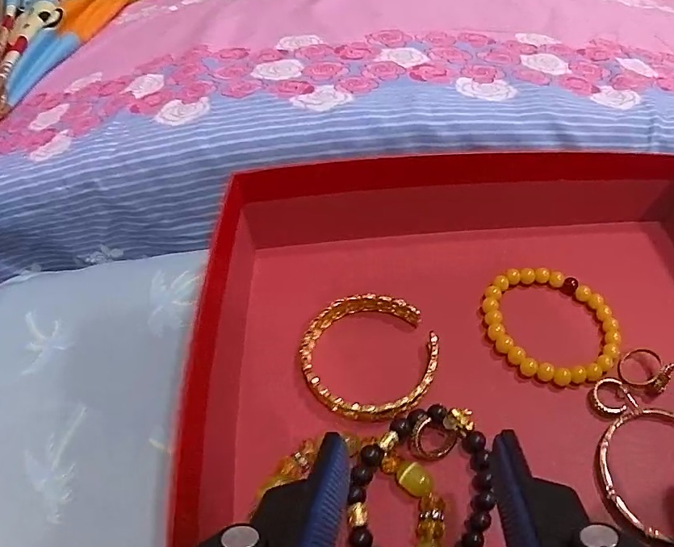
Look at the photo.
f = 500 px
- Distance (the pink floral pillow at (458, 57), the gold cuff at (369, 364)): 248 mm
- the pale blue cushion at (38, 436) camera range: 196 mm
- nearest pick (the gold cuff at (369, 364), the pink floral pillow at (458, 57)): the gold cuff
- the surface at (332, 507) to the pale blue cushion at (38, 436) straight line: 177 mm
- the surface at (533, 14) z distance from camera: 416 mm
- the surface at (332, 507) camera range: 96 mm
